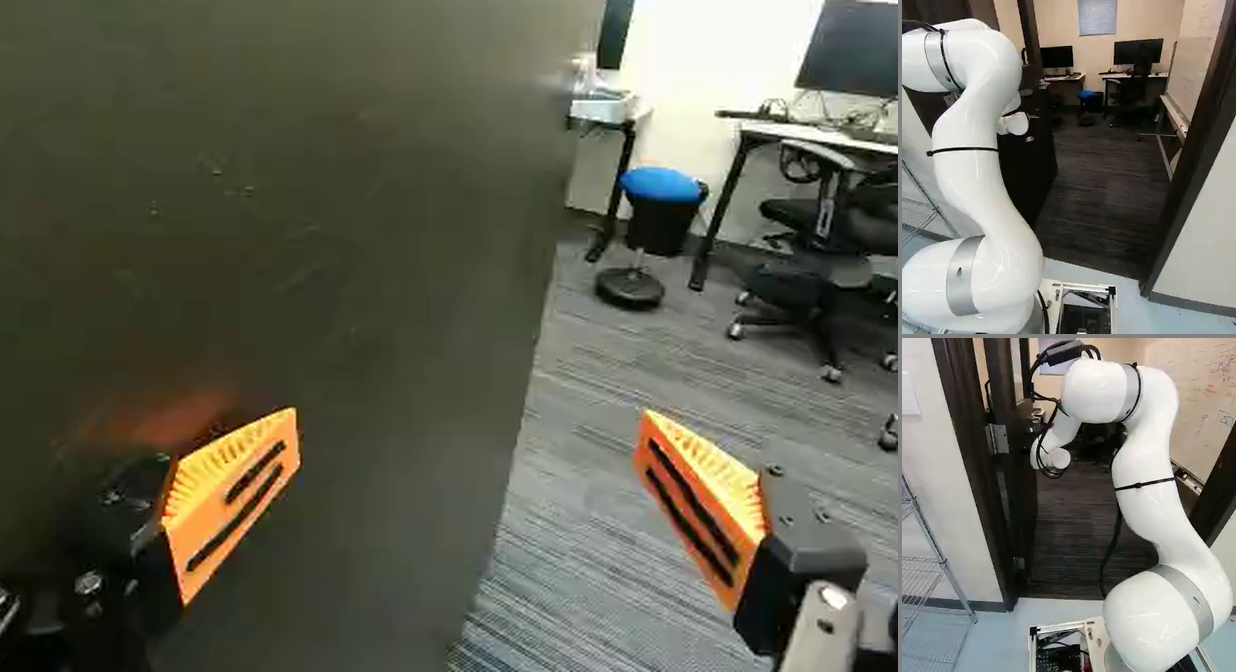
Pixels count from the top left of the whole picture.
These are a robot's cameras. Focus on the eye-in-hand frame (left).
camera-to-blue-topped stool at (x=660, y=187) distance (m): 1.87
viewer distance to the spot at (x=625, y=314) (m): 2.15
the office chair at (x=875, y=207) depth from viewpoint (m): 1.62
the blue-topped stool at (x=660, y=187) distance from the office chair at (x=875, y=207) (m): 0.71
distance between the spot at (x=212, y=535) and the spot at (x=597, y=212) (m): 3.20
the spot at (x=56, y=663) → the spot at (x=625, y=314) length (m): 2.24
